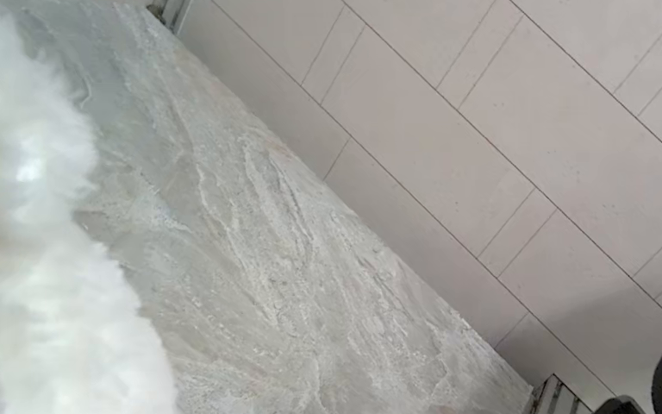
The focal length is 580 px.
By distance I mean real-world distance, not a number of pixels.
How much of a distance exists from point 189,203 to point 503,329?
1.419 feet

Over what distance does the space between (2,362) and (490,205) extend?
0.685m

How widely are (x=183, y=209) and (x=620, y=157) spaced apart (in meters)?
0.487

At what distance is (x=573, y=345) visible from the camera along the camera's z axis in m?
0.711

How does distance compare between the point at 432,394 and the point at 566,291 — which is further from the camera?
the point at 566,291

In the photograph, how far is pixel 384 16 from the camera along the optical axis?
0.770 metres

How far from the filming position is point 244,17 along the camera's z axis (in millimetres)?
874

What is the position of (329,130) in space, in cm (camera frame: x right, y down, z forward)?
(0.5, -9.3, 83.8)

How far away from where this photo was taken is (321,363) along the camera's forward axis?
52.3cm

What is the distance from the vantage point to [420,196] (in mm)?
785

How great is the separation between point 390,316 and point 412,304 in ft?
0.166

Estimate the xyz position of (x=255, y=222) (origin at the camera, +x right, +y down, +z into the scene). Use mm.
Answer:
(-74, 20, 634)

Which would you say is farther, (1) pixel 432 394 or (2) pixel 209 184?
(2) pixel 209 184

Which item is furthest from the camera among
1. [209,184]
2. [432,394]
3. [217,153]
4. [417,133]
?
[417,133]

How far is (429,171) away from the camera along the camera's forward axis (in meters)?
0.772

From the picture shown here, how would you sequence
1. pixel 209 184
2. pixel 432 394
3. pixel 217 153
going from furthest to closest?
pixel 217 153
pixel 209 184
pixel 432 394

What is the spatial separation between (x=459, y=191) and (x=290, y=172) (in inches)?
8.62

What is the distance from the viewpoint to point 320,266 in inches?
24.84

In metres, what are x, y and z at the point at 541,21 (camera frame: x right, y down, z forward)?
(0.249, -0.200, 0.673)

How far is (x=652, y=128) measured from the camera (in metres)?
0.628

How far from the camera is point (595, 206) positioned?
67.2 centimetres

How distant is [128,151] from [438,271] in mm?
406

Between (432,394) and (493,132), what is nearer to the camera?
(432,394)
